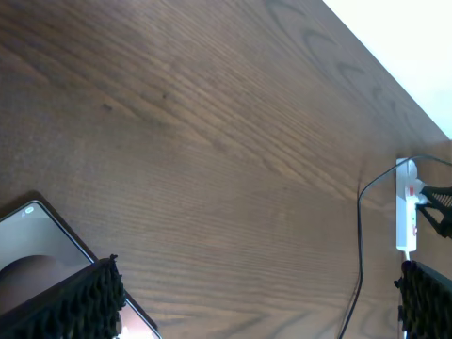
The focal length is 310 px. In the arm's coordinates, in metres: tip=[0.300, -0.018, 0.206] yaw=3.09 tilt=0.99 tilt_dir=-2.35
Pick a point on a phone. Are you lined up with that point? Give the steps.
Phone: at (26, 252)
Spot straight below the gripper: (76, 250)
Offset right in the image ≈ -0.032 m
Offset up in the image ≈ -0.001 m
Image right, in the arm's axes = (cos(yaw), sin(yaw)) = (cos(3.09), sin(3.09)) = (-0.999, 0.052)
Image up, in the arm's axes = (-sin(yaw), cos(yaw)) = (-0.052, -0.999)
Move = offset right · image right + offset up · image up = -0.032 · (-0.999, 0.052) + (-0.001) · (-0.052, -0.999) = (0.032, -0.001) m
Target = tip + move = (0.300, -0.018) + (0.032, -0.001) = (0.332, -0.019) m
Distance to move = √(0.032² + (-0.001)²) = 0.032 m
Lined up (within 0.02 m)? 0.032 ≥ 0.02, so no
